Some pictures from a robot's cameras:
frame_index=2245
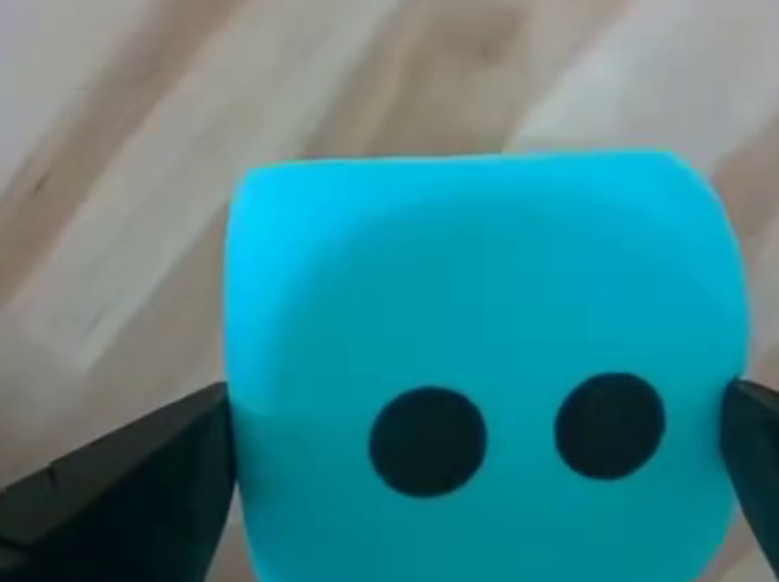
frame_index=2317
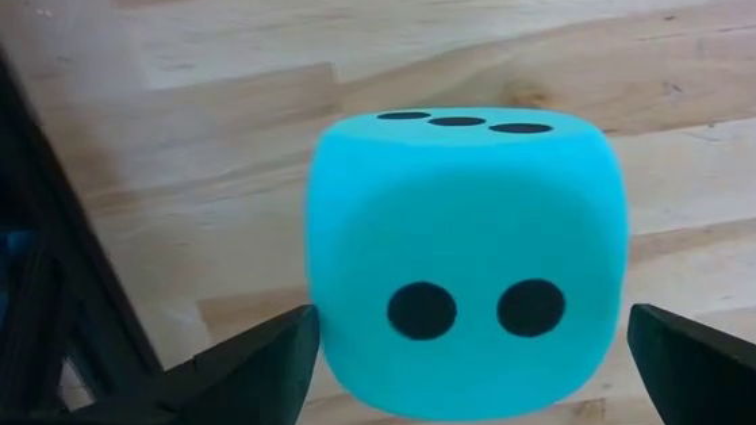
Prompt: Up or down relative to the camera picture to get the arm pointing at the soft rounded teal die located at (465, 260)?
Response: up

